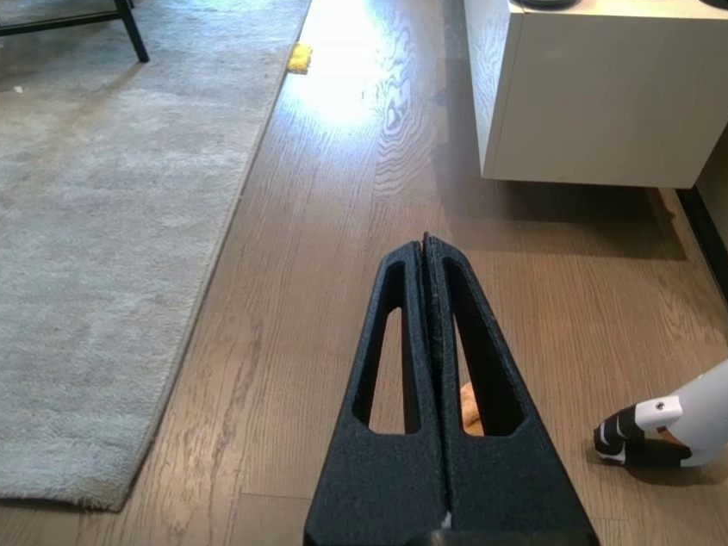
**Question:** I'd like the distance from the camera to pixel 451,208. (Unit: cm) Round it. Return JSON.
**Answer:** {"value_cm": 111}

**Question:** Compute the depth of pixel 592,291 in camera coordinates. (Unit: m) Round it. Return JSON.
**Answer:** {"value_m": 0.96}

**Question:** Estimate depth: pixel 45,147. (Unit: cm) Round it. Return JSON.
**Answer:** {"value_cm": 123}

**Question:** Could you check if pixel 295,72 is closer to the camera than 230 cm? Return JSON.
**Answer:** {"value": true}

